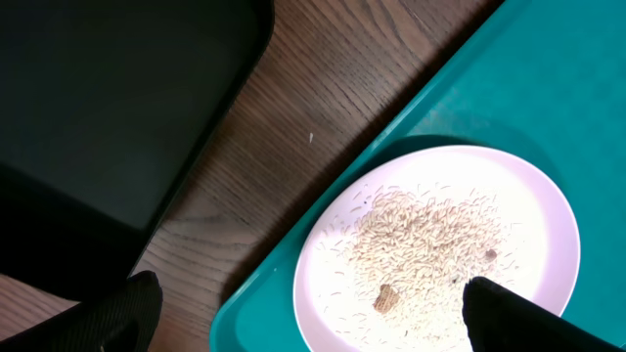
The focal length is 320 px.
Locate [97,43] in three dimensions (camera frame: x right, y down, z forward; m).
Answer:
(-0.115, -0.071, 0.166)

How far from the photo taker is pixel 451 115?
0.626 ft

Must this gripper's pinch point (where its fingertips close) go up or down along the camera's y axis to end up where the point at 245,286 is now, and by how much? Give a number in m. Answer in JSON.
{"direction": "down", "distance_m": 0.036}

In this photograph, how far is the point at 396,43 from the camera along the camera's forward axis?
0.180 metres

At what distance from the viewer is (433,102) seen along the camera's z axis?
0.614 feet

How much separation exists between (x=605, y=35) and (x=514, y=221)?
12.1 centimetres

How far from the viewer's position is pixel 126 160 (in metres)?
0.185

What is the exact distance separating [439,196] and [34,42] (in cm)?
23.8

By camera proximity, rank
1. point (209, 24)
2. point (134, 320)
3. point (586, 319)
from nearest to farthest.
point (134, 320) < point (209, 24) < point (586, 319)

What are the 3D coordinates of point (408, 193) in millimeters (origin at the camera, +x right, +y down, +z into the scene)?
(56, 10, 191)

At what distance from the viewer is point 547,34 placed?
0.598 feet

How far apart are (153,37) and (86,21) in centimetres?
3.3

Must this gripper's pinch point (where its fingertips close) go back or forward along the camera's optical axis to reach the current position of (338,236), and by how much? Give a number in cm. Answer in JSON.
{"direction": "forward", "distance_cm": 9.9}

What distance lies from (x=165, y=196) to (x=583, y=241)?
0.288m

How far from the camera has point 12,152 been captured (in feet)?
0.584

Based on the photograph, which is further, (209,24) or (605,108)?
(605,108)

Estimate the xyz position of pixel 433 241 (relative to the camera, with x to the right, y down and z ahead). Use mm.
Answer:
(76, 41, 203)

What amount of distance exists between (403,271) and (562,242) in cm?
10.3

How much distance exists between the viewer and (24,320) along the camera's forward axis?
0.695ft

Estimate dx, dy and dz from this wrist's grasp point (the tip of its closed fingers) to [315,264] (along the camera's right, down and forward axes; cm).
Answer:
(0.1, 2.0, 10.2)

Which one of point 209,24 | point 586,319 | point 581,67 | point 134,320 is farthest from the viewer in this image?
point 586,319

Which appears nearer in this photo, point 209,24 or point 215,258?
point 209,24

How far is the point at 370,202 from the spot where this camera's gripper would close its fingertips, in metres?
0.102

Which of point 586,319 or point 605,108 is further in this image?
point 586,319

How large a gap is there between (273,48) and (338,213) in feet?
0.331

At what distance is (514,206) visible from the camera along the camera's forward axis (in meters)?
0.199

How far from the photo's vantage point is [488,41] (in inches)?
7.10
